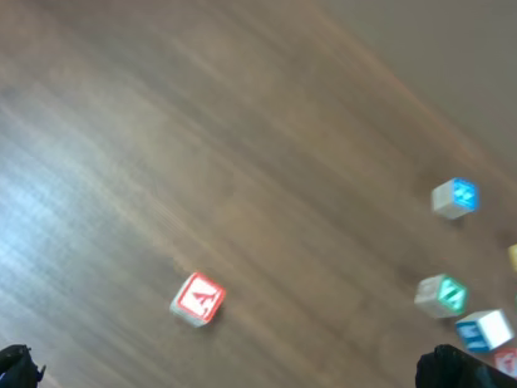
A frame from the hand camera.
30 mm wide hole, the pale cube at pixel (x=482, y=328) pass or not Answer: No.
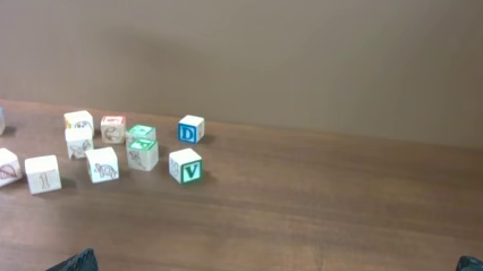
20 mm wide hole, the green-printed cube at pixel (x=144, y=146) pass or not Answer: No.
